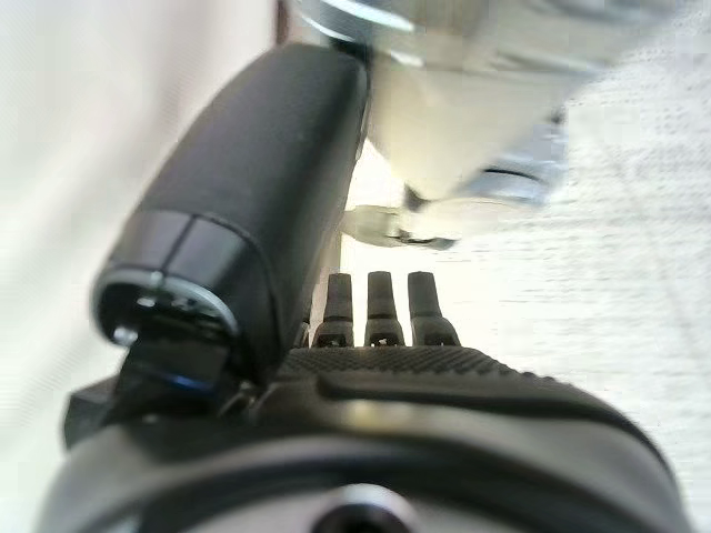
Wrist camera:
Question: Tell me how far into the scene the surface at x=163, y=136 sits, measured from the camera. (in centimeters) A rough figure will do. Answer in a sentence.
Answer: The distance between the lens and the surface at x=163, y=136 is 32 centimeters.

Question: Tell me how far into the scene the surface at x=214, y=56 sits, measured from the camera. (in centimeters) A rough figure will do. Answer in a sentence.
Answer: Measured from the camera, the surface at x=214, y=56 is 37 centimeters away.

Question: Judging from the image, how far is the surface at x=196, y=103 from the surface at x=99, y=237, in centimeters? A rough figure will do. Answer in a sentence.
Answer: A straight line from the surface at x=196, y=103 to the surface at x=99, y=237 would be 17 centimeters long.

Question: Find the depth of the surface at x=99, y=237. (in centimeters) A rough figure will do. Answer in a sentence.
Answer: In camera coordinates, the surface at x=99, y=237 has a depth of 30 centimeters.

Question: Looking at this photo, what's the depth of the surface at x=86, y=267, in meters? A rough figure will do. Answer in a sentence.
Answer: Seen from the camera, the surface at x=86, y=267 lies at a depth of 0.30 meters.

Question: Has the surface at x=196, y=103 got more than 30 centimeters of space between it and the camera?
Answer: yep

